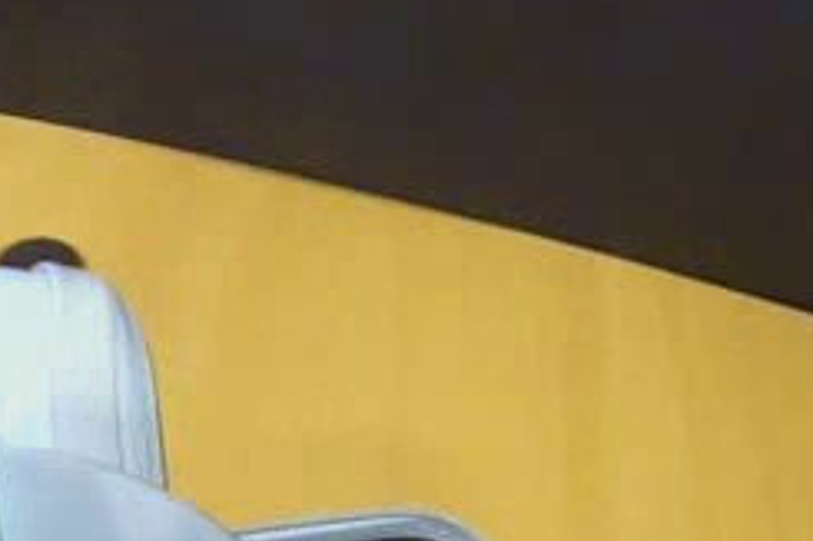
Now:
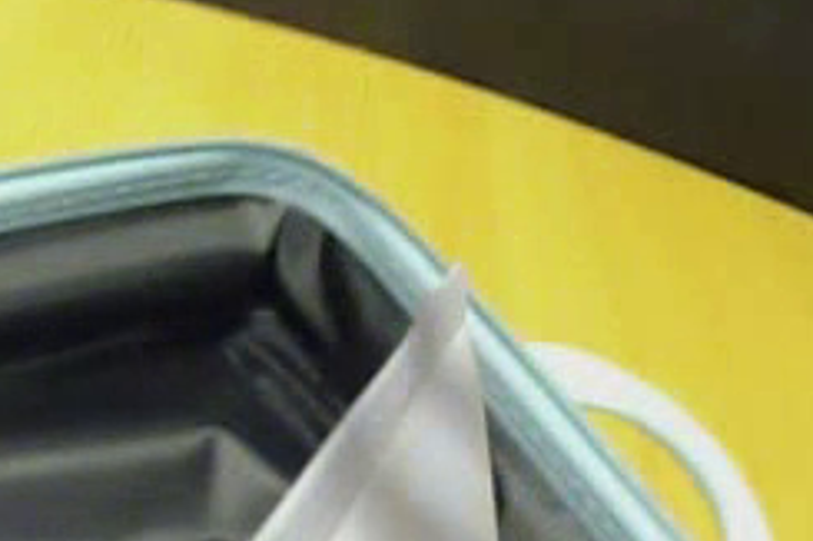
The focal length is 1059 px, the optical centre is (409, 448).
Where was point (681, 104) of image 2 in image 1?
[757, 257]
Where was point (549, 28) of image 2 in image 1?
[650, 209]
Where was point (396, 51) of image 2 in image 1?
[529, 224]
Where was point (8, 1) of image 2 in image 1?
[220, 210]
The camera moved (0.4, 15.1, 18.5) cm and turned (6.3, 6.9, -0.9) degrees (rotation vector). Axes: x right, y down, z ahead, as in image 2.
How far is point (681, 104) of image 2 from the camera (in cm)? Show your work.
Match in image 1: (757, 257)
Lens distortion: too large to triangulate
Depth: about 55.7 cm
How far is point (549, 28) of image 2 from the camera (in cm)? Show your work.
Match in image 1: (650, 209)
Lens distortion: too large to triangulate
Depth: about 52.0 cm
